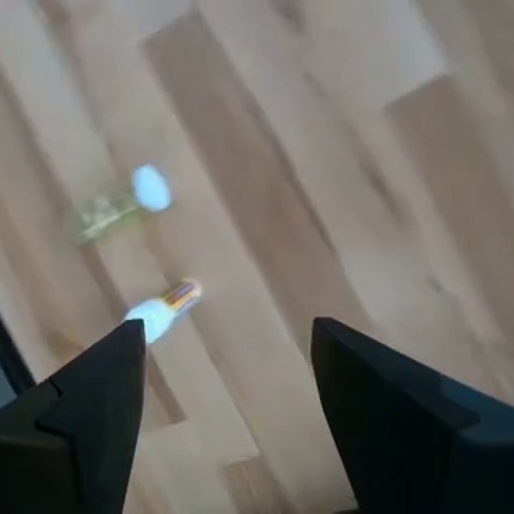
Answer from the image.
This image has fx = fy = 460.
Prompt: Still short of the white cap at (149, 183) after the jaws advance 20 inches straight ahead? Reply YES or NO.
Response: NO

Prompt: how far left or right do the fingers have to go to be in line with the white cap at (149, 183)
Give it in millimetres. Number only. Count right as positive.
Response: -36

